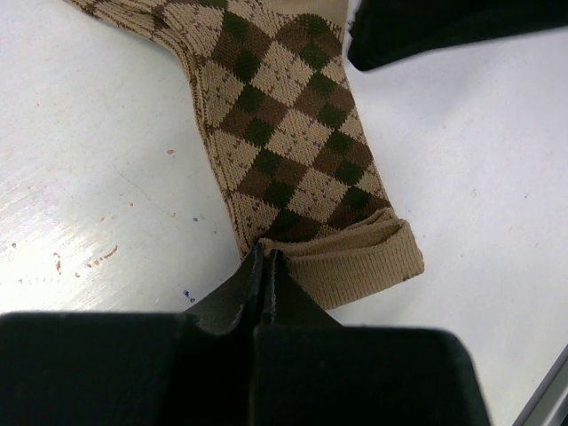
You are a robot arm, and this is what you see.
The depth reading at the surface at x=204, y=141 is 152 millimeters.
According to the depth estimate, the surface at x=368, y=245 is 145 millimeters from the camera.
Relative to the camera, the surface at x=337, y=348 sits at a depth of 32 millimeters.
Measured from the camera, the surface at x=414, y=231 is 189 millimeters away.
